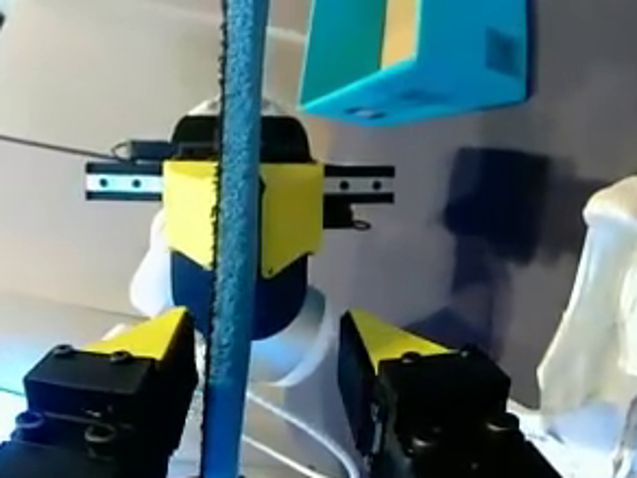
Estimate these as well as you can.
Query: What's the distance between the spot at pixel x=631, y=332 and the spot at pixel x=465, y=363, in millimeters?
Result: roughly 260 mm
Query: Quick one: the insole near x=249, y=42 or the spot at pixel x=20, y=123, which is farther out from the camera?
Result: the spot at pixel x=20, y=123
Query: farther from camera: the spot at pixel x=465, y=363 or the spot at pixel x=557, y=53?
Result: the spot at pixel x=557, y=53
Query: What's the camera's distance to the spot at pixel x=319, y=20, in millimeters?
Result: roughly 694 mm
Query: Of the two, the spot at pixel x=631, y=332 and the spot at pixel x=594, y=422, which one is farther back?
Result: the spot at pixel x=631, y=332
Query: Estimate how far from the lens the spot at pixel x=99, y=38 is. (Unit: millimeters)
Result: roughly 1511 mm
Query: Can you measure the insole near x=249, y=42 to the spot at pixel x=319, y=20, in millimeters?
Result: roughly 698 mm
